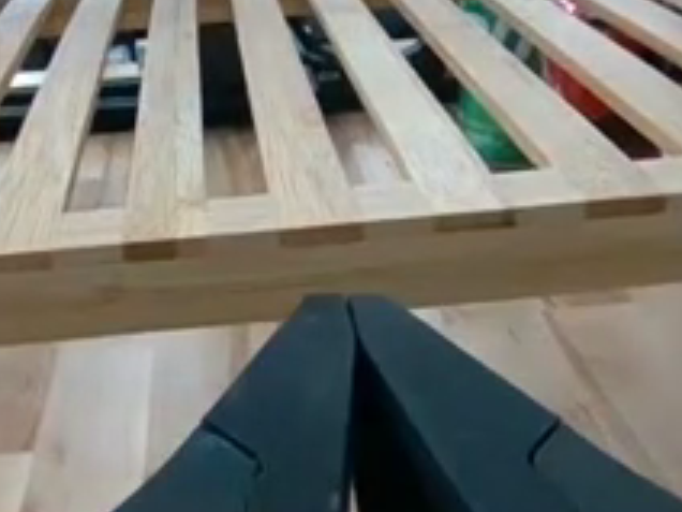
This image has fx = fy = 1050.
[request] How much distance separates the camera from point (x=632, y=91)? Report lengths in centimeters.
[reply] 24.5 cm
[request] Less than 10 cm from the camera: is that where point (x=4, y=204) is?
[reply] nope
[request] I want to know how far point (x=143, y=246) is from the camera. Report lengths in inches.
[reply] 7.2 in
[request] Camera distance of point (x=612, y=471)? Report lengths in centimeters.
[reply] 7.1 cm
